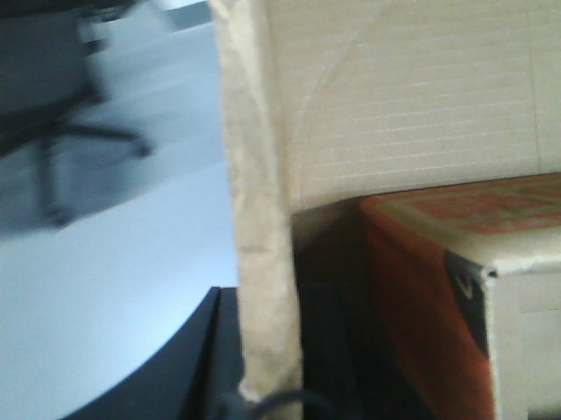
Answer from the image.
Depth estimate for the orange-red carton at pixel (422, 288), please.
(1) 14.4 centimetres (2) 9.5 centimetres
1

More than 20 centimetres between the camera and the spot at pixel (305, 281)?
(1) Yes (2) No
1

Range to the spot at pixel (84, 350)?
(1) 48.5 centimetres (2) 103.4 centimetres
2

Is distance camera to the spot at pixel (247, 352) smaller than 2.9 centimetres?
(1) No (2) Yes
1

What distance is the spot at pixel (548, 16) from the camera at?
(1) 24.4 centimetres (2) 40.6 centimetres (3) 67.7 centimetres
1

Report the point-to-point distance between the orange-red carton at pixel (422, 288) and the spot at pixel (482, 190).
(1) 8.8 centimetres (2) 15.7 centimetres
1

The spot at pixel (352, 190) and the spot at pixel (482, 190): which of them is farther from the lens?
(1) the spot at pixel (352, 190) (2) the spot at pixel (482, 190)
1

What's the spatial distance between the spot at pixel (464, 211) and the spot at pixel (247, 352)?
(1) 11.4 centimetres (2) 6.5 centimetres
1

